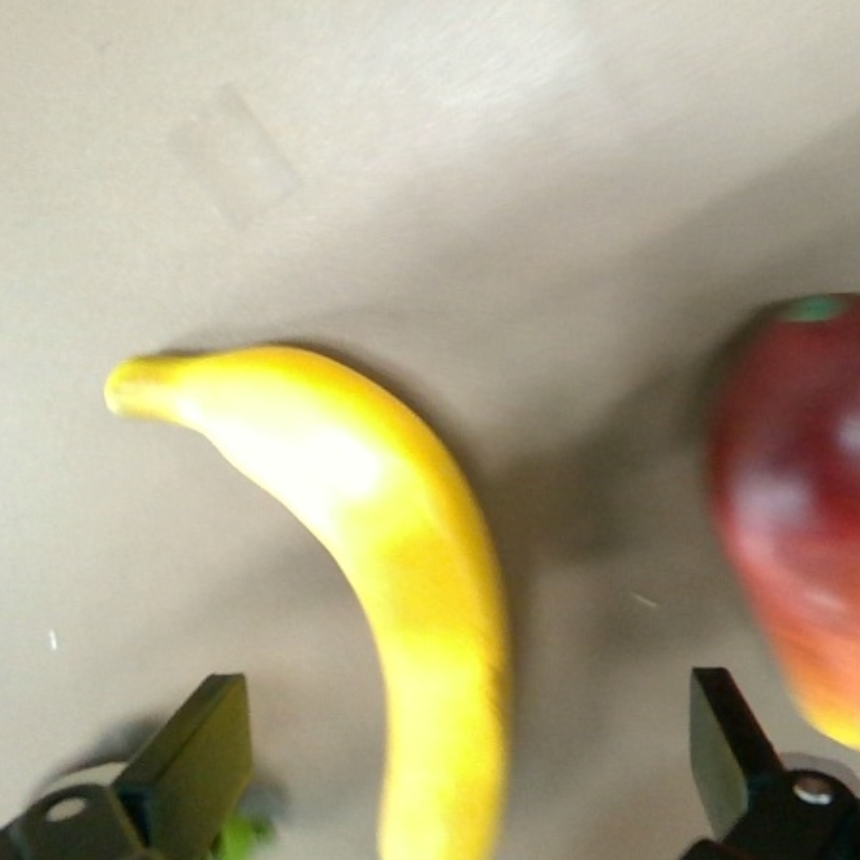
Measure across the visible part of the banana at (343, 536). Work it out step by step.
Actual span ≈ 14.5 cm
Edge pixels: (232, 351), (504, 801)
Span in the image = sqrt((504 - 232)^2 + (801 - 351)^2) = 526 px
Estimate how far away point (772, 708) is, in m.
0.230
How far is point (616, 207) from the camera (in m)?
0.183
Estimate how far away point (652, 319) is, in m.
0.192
